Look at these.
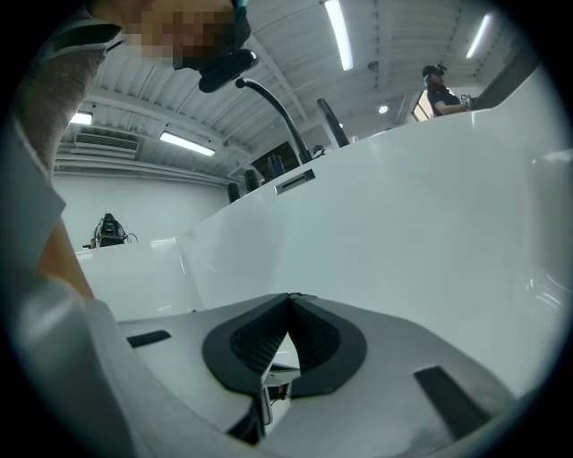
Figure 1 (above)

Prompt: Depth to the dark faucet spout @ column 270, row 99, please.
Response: Approx. 326 mm

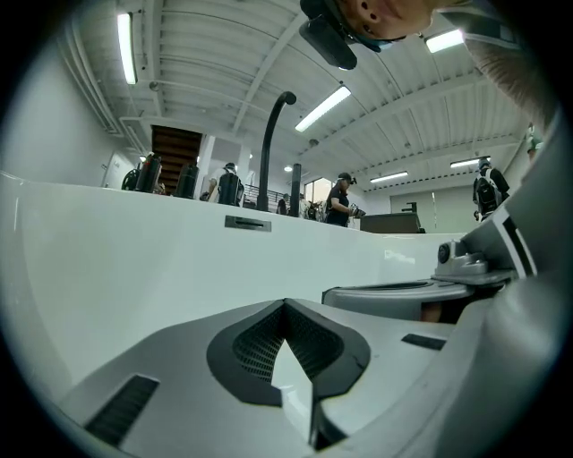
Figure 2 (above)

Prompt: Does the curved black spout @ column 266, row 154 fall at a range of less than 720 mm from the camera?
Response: Yes

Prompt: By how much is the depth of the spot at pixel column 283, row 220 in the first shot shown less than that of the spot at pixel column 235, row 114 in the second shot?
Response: 1794 mm

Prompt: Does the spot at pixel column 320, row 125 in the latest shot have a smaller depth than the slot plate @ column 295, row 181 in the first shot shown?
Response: No

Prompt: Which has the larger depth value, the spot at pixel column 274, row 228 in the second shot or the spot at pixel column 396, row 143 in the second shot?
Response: The spot at pixel column 396, row 143 in the second shot

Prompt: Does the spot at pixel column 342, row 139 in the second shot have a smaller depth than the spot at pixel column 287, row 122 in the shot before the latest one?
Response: No

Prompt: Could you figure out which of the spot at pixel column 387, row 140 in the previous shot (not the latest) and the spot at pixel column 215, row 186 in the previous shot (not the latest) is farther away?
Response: The spot at pixel column 215, row 186 in the previous shot (not the latest)

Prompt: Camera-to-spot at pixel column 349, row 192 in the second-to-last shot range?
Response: Approx. 260 mm

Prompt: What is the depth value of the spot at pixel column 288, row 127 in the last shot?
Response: Approx. 2470 mm

